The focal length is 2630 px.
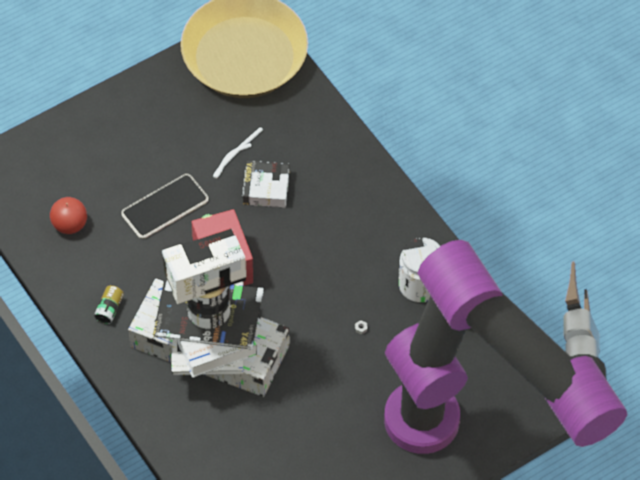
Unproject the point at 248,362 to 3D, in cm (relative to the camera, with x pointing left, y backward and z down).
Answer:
(12.4, -457.5, 21.3)

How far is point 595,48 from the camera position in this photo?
6117 mm

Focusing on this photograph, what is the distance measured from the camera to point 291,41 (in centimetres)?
501.9

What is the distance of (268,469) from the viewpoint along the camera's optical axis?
4.53 metres

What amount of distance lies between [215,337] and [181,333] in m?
0.06

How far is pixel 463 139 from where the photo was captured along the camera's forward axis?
5.98 metres

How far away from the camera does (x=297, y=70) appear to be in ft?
16.19

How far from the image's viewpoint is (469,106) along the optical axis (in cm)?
602.6

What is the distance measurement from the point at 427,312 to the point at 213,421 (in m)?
0.51

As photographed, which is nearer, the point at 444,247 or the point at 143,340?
the point at 444,247

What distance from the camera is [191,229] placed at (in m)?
4.80

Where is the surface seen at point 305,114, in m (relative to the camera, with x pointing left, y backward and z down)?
(0.027, -4.936, -0.236)

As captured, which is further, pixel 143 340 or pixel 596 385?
pixel 143 340

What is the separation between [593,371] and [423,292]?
54.3 cm

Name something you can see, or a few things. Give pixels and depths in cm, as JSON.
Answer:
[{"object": "battery", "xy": [108, 304], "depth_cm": 467.2}, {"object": "phone", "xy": [164, 206], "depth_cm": 481.3}]

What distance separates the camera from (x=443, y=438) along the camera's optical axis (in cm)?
452.9

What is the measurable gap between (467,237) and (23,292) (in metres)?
0.99
